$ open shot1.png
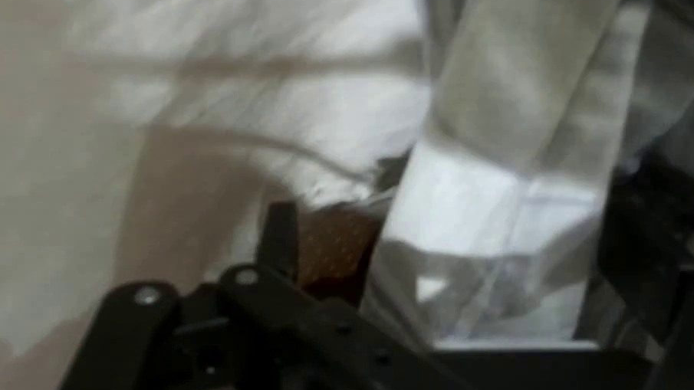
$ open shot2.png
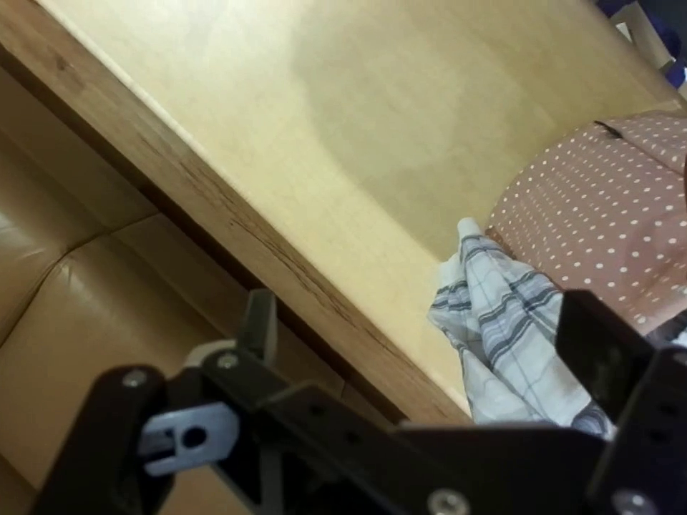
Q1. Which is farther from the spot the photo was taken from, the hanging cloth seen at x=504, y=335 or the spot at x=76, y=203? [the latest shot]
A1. The spot at x=76, y=203

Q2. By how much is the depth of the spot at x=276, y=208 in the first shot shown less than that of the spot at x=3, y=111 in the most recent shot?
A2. 889 millimeters

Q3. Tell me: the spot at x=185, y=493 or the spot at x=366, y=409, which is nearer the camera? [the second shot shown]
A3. The spot at x=185, y=493

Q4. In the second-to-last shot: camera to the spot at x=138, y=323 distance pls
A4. Around 101 millimeters

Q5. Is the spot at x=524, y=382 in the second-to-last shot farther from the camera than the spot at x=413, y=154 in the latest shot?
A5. No

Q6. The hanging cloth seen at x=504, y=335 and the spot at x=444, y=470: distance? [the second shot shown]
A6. Around 349 millimeters

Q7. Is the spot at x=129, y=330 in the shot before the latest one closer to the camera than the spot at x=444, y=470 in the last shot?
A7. No

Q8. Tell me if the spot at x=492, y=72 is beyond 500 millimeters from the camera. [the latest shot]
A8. Yes

